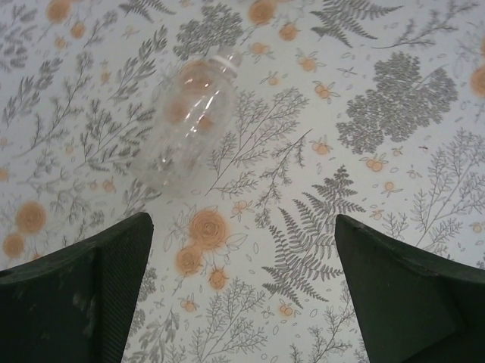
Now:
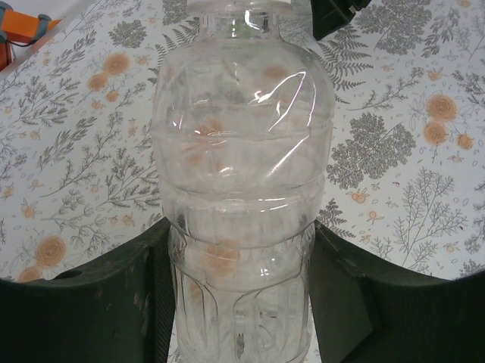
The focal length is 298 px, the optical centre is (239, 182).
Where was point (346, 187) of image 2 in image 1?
[361, 152]
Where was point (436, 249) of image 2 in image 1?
[460, 229]
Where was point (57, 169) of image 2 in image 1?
[25, 124]
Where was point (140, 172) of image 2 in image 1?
[118, 130]
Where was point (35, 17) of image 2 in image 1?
out of view
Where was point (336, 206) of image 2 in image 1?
[347, 174]
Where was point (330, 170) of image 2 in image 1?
[343, 130]
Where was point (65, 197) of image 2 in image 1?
[38, 158]
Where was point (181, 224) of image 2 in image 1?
moved
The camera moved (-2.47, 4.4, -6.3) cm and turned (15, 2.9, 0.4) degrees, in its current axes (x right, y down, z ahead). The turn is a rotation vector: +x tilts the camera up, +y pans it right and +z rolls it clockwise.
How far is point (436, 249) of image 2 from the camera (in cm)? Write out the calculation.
Same point in image 1: (460, 229)
Lens distortion: small
Without the rotation = (460, 229) rotated by (-15, -2.9, -0.4) degrees = (454, 309)
Disparity in y = 309 - 249 = 60 px
Pixels from centre = 309 - 182 = 127 px
Depth = (focal length · move down - pixels from centre · move ahead) / disparity = (298 · 4.4 - 127 · (-6.3)) / 60 = (1311.2 - (-800.1)) / 60 = 2111.3 / 60 = 35.2 cm
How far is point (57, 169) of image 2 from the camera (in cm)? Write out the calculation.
Same point in image 1: (25, 124)
Lens distortion: small
Without the rotation = (25, 124) rotated by (-15, -2.9, -0.4) degrees = (5, 204)
Disparity in x = 5 - 57 = -52 px
Pixels from centre = 5 - 239 = -234 px
Depth = (focal length · move right - pixels from centre · move ahead) / disparity = (298 · (-2.47) - (-234) · (-6.3)) / (-52) = (-736.06 - 1474.2) / (-52) = -2210.26 / (-52) = 42.5 cm
